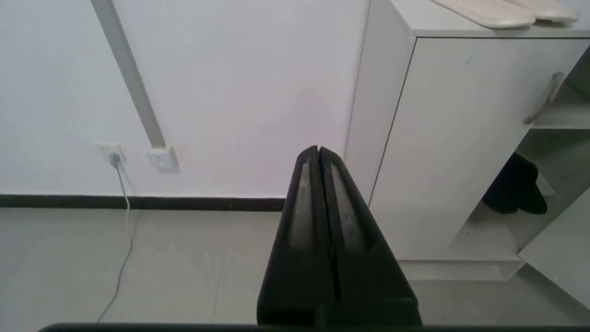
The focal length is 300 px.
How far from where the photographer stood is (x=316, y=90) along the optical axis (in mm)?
785

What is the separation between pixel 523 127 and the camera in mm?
524

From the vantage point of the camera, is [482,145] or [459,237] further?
[459,237]

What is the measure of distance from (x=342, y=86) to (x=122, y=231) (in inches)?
35.07

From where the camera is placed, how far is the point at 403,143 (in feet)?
1.758

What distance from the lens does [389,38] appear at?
50.2 cm

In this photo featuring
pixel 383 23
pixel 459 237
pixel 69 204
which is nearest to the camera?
pixel 383 23

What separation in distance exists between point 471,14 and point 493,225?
0.754 meters

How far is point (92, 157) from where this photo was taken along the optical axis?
3.129ft

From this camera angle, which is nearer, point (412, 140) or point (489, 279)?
point (412, 140)

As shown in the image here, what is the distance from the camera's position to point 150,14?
662mm

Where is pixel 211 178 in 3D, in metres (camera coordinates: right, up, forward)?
(-0.275, -0.031, 1.010)

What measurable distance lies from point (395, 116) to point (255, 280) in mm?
688

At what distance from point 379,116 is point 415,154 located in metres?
0.096

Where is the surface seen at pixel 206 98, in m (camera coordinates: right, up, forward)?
(-0.233, 0.186, 0.803)

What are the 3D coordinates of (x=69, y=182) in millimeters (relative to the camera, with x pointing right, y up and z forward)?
(-768, -45, 1033)

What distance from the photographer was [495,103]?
48.7cm

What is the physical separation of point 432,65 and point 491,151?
0.241 meters

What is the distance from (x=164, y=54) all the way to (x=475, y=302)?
1116 millimetres

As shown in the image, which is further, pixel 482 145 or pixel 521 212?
pixel 521 212

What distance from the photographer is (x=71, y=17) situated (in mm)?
667

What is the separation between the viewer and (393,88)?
0.495m

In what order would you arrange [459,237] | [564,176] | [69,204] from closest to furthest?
[564,176], [459,237], [69,204]
